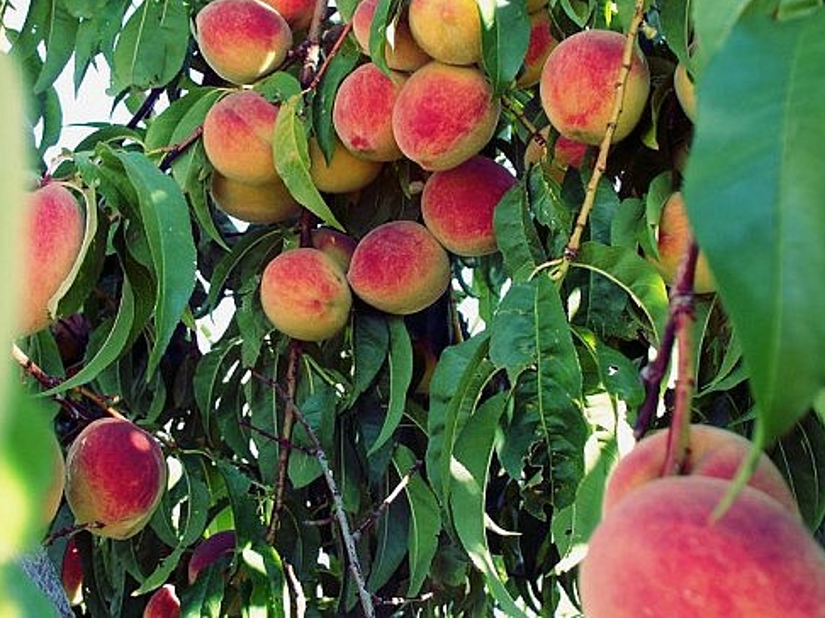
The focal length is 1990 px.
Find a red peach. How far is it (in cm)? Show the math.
Location: (114, 477)
Endpoints: (114, 539), (116, 418)
Size in the image = √((116 - 114)² + (539 - 418)²) = 121 px
Real size ≈ 7.2 cm
Depth = focal length · real size / size in the image = 1990 · 7.2 / 121 = 118.4 cm
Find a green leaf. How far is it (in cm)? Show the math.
Location: (776, 201)
Endpoints: (773, 21), (783, 432)
Size in the image = √((783 - 773)² + (432 - 21)²) = 411 px
Real size ≈ 11.4 cm
Depth = focal length · real size / size in the image = 1990 · 11.4 / 411 = 55.2 cm
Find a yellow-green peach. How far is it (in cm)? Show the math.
Location: (48, 250)
Endpoints: (33, 331), (61, 185)
Size in the image = √((61 - 33)² + (331 - 185)²) = 149 px
Real size ≈ 7.7 cm
Depth = focal length · real size / size in the image = 1990 · 7.7 / 149 = 102.8 cm
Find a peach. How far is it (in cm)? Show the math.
Location: (696, 462)
Endpoints: (617, 464), (780, 471)
Size in the image = √((780 - 617)² + (471 - 464)²) = 163 px
Real size ≈ 5.4 cm
Depth = focal length · real size / size in the image = 1990 · 5.4 / 163 = 65.9 cm
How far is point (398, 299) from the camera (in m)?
1.227
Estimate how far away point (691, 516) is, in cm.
60.8
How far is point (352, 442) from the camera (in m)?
1.303
